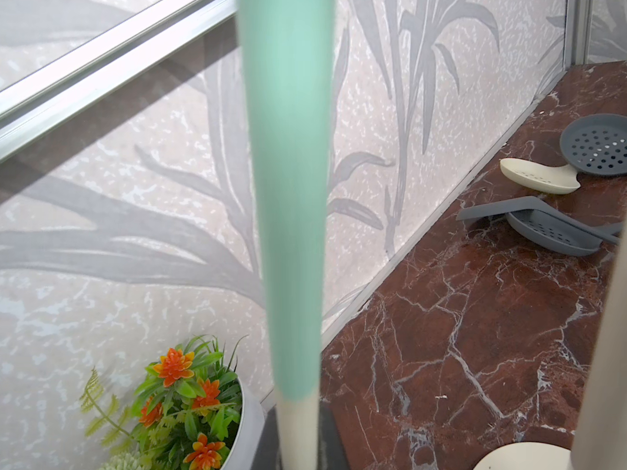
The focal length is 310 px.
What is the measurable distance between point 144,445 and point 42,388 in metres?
0.113

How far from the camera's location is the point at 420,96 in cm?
48.4

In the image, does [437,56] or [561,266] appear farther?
[437,56]

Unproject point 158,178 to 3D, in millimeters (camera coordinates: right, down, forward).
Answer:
(-150, -50, 299)

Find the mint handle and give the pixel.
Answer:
(290, 164)

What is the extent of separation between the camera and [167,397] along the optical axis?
265 millimetres

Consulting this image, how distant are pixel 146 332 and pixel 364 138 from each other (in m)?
0.354

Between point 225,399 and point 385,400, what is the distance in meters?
0.182

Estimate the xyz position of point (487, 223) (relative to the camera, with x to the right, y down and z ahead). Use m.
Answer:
(0.264, -0.015, 0.476)

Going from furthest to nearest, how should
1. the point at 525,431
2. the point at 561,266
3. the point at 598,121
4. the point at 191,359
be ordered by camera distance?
1. the point at 598,121
2. the point at 561,266
3. the point at 525,431
4. the point at 191,359

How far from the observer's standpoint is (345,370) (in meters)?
0.403

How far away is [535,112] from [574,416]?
54.4cm

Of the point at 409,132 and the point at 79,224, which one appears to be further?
the point at 409,132

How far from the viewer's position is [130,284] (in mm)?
306

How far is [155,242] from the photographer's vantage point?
12.22 inches

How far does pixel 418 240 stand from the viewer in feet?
1.667

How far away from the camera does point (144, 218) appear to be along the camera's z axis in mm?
299

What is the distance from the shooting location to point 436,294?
428 millimetres
